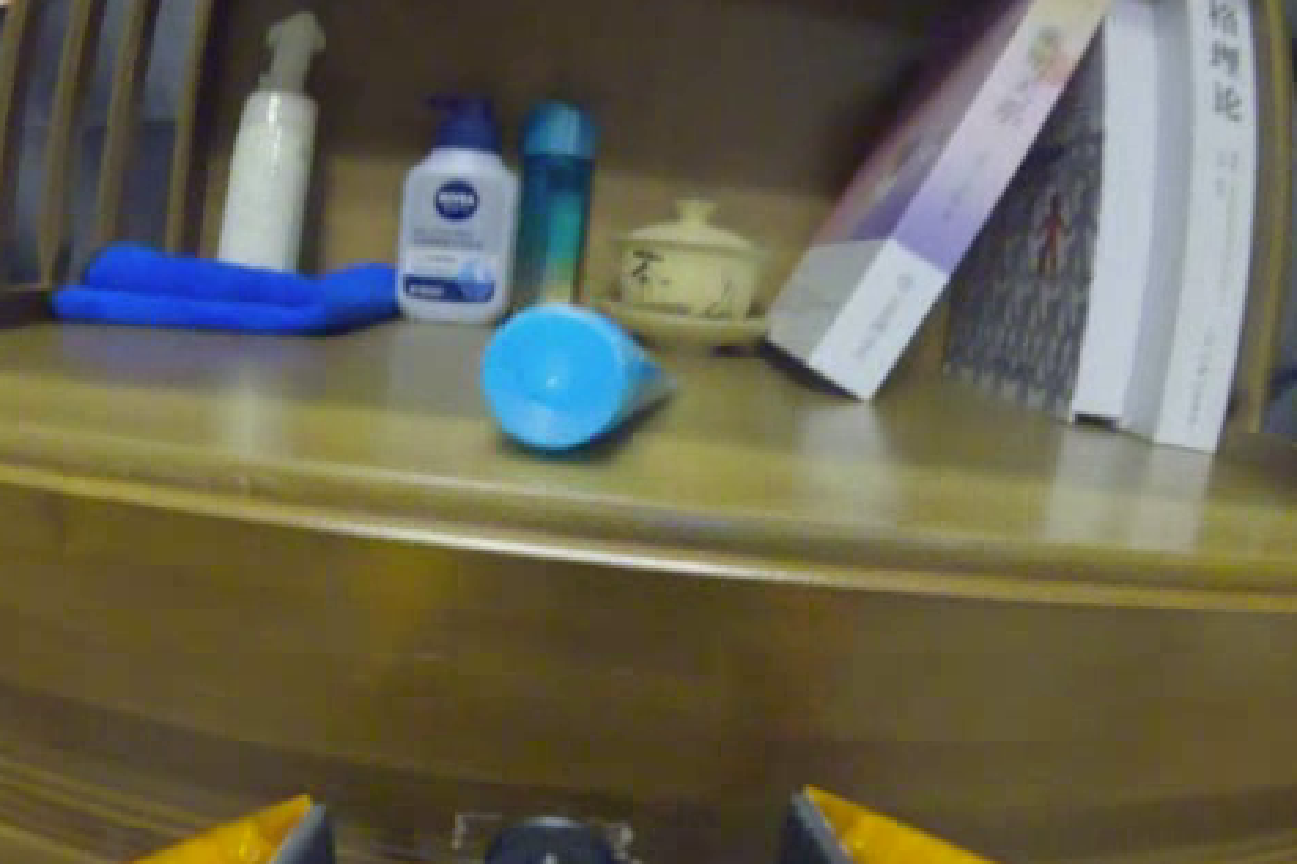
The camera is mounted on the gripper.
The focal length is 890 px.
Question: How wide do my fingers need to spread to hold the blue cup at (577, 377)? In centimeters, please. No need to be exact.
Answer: 3

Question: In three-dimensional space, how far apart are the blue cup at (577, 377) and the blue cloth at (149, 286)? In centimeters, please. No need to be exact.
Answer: 26

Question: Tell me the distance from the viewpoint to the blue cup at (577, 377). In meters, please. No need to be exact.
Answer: 0.17

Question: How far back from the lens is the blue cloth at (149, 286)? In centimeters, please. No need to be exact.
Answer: 34

